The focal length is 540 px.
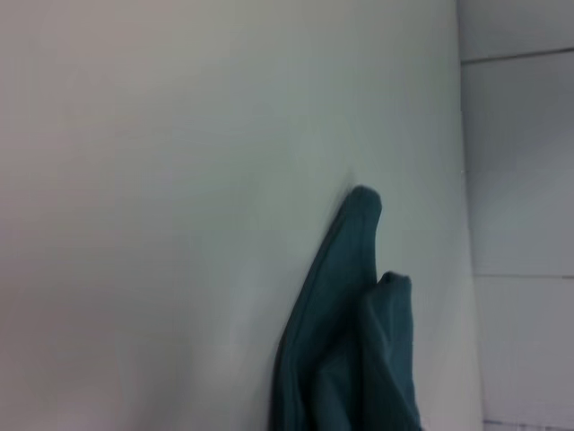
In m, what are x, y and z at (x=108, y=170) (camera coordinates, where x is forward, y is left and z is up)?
(0.125, 0.039, 0.011)

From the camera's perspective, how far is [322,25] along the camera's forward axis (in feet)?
0.881

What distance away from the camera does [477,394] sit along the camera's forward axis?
105.1 cm

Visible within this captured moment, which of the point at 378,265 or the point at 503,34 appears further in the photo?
the point at 503,34

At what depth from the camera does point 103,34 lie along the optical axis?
125mm

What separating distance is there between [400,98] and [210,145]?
305mm

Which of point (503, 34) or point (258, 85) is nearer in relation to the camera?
point (258, 85)

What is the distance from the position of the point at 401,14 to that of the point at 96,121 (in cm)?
38.7

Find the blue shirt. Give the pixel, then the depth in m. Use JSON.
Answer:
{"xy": [345, 340], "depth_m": 0.244}

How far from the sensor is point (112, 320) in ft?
0.411

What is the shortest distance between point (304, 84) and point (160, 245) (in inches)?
5.05

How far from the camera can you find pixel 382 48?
15.23 inches

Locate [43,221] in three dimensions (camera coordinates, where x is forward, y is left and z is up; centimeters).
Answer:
(10.8, 4.7, 0.0)

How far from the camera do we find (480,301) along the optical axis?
40.52 inches

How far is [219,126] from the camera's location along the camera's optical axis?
0.173 metres

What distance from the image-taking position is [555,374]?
3.441 ft

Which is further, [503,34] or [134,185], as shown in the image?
[503,34]

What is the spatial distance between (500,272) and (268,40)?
88.8cm
